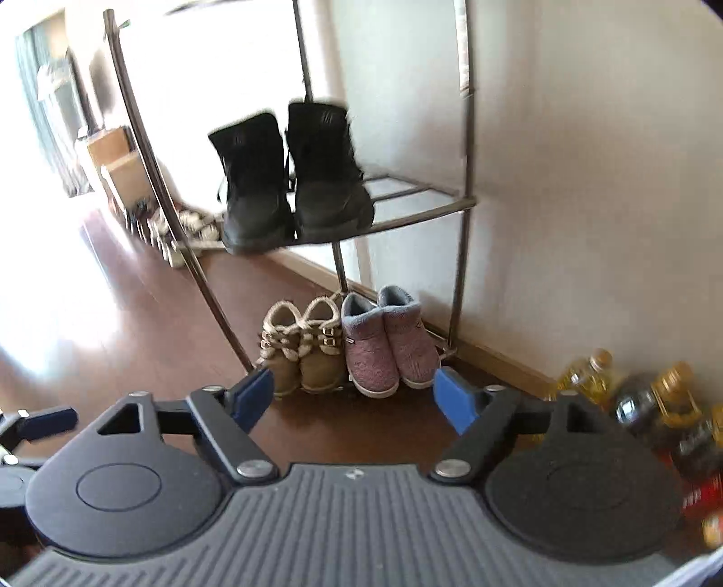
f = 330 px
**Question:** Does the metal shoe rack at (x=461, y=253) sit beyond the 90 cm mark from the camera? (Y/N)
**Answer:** N.

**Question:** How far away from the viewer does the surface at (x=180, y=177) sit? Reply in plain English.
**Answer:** In this image, the depth of the surface at (x=180, y=177) is roughly 151.1 cm.

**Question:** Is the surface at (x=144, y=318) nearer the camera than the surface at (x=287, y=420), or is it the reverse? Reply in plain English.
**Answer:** Looking at the surface at (x=144, y=318) and the surface at (x=287, y=420), what sits nearer the lens is the surface at (x=287, y=420).

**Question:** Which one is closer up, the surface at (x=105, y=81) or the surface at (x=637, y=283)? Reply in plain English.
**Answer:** The surface at (x=105, y=81) and the surface at (x=637, y=283) differ in depth, and the closer of them is the surface at (x=637, y=283).

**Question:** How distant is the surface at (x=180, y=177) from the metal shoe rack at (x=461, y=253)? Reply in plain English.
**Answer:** The vector from the metal shoe rack at (x=461, y=253) to the surface at (x=180, y=177) has a length of 150.1 cm.

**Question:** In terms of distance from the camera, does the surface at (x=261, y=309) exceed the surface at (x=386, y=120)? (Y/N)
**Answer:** Y.

